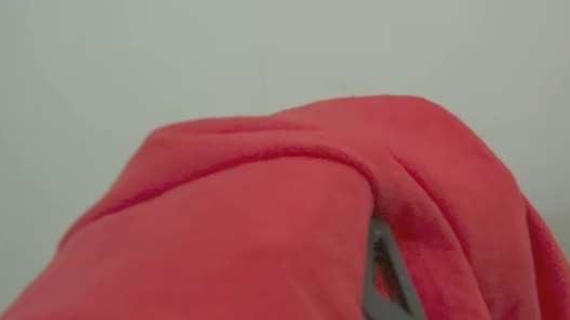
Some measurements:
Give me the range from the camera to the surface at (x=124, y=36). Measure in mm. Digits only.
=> 642
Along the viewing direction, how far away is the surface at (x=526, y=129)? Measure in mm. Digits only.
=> 659
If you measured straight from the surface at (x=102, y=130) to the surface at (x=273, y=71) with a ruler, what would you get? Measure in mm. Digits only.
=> 220
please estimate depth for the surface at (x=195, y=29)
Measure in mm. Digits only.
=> 636
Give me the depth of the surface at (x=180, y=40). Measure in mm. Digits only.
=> 641
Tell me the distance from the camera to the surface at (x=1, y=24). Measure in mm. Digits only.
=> 641
